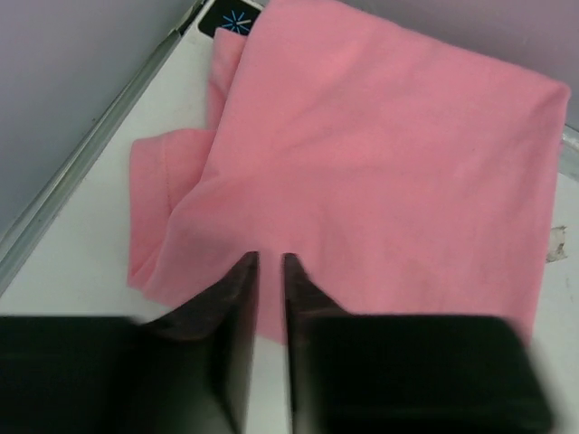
- deeper of the surface at (360, 405) and the surface at (224, 115): The surface at (224, 115).
- depth to the surface at (121, 271): 20.2cm.
- the surface at (121, 271) distance from the surface at (234, 360): 13.9cm.
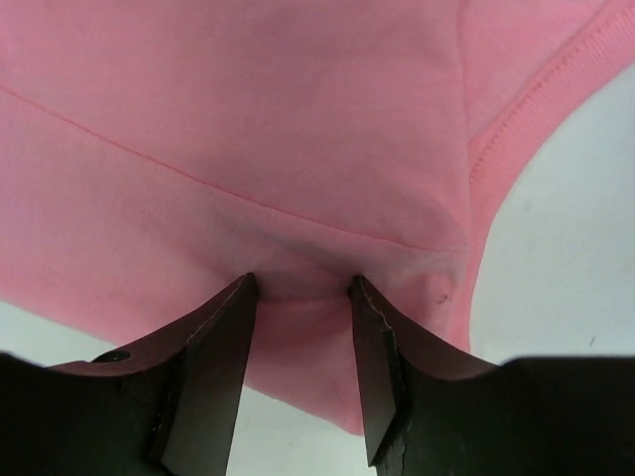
- deeper of the surface at (318, 31) and the surface at (532, 273): The surface at (532, 273).
- depth to the surface at (315, 36): 11.2cm.
- the surface at (132, 318) distance from the surface at (629, 374): 15.6cm.
